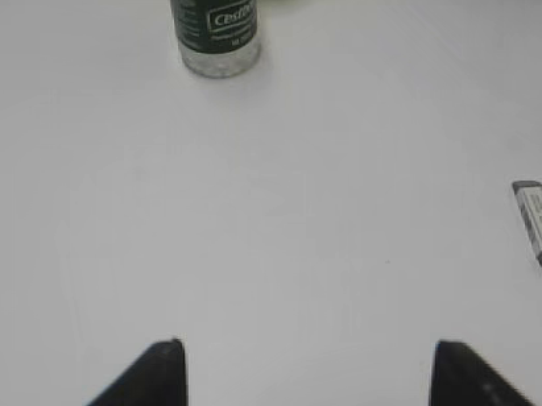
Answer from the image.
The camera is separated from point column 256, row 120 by 44.8 centimetres.
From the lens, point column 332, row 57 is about 48.2 centimetres away.
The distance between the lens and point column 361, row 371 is 34.7 centimetres.
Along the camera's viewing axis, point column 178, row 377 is 11.1 centimetres out.
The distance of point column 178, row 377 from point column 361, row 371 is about 25.3 centimetres.
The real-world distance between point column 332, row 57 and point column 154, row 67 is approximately 13.1 centimetres.
